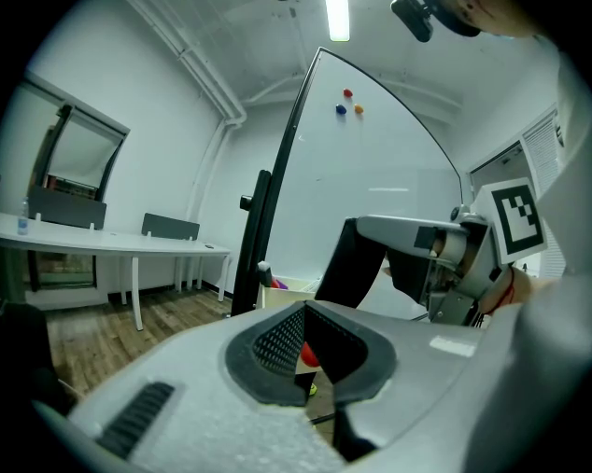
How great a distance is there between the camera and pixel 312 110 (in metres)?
0.25

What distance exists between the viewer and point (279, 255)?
9.26 inches

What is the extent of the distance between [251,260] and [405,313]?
0.51 metres

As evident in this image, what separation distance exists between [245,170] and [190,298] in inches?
77.38

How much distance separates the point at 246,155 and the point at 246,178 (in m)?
0.41

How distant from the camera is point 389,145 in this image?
31.8 cm

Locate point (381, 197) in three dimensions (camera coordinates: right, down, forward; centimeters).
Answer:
(20.5, -9.4, 30.1)

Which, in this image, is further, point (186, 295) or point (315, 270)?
point (186, 295)

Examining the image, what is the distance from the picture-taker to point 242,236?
1.88m

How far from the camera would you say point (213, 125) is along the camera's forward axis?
166.6 centimetres

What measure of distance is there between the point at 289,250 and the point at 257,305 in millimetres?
103

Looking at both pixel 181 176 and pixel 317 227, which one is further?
pixel 181 176

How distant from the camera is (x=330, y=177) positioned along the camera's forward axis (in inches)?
10.18

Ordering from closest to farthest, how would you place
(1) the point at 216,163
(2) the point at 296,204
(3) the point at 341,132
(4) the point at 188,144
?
(2) the point at 296,204 < (3) the point at 341,132 < (4) the point at 188,144 < (1) the point at 216,163

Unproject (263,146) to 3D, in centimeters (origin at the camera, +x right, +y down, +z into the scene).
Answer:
(-49.1, -134.5, 188.3)

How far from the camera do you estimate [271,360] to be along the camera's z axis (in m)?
0.06

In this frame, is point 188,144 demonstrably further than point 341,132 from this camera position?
Yes

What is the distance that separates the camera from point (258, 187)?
21.2 centimetres

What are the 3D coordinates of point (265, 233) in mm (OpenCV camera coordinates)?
(-49, -4, 224)

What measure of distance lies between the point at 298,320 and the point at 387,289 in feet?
1.11

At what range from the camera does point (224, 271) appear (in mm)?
1867

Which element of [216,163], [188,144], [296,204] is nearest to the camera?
[296,204]

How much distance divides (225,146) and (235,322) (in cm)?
269.1
